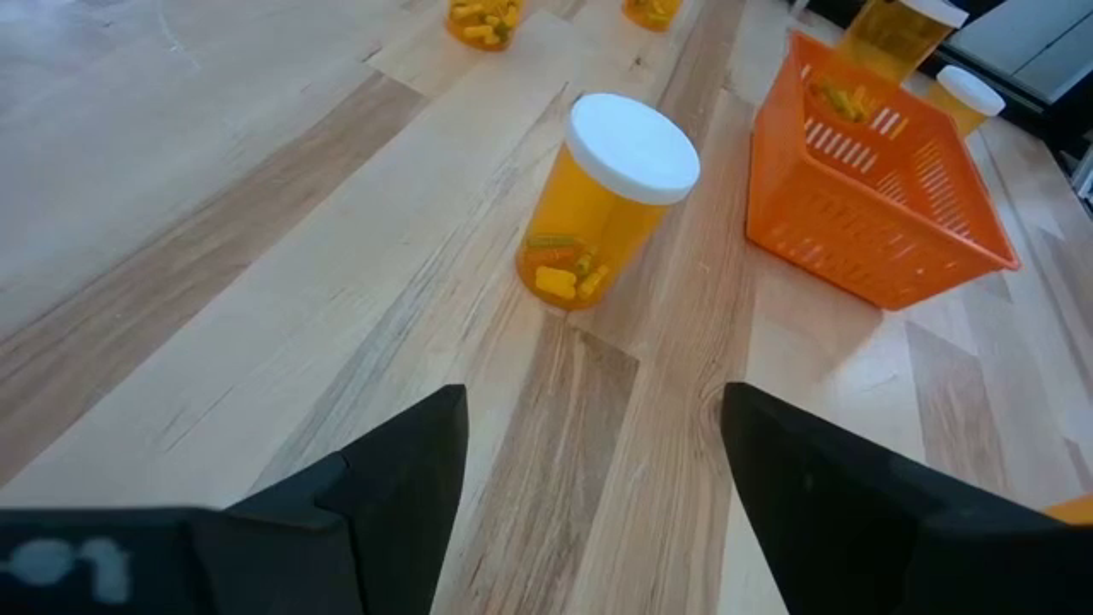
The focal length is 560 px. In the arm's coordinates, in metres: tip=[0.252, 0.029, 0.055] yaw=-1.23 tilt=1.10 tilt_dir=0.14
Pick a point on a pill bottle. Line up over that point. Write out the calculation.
Pill bottle: at (624, 173)
Spot straight below the gripper: (503, 524)
Offset right in the image ≈ 0.011 m
Offset up in the image ≈ 0.078 m
Image right, in the arm's axes = (cos(yaw), sin(yaw)) = (cos(-1.23), sin(-1.23)) = (0.334, -0.942)
Image up, in the arm's axes = (-sin(yaw), cos(yaw)) = (0.942, 0.334)
Move = offset right × image right + offset up × image up = 0.011 × (0.334, -0.942) + 0.078 × (0.942, 0.334) = (0.077, 0.016) m
Target = tip + move = (0.252, 0.029) + (0.077, 0.016) = (0.329, 0.045) m
Distance to move = √(0.077² + 0.016²) = 0.079 m
Lined up already (within 0.02 m)? 0.079 ≥ 0.02, so no
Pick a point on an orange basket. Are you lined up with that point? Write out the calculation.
Orange basket: at (871, 210)
Spot straight below the gripper: (503, 524)
Offset right in the image ≈ 0.140 m
Offset up in the image ≈ 0.131 m
Image right, in the arm's axes = (cos(yaw), sin(yaw)) = (cos(-1.23), sin(-1.23)) = (0.334, -0.942)
Image up, in the arm's axes = (-sin(yaw), cos(yaw)) = (0.942, 0.334)
Move = offset right × image right + offset up × image up = 0.140 × (0.334, -0.942) + 0.131 × (0.942, 0.334) = (0.170, -0.088) m
Target = tip + move = (0.252, 0.029) + (0.170, -0.088) = (0.422, -0.059) m
Distance to move = √(0.170² + (-0.088)²) = 0.191 m
Lined up (within 0.02 m)? 0.191 ≥ 0.02, so no
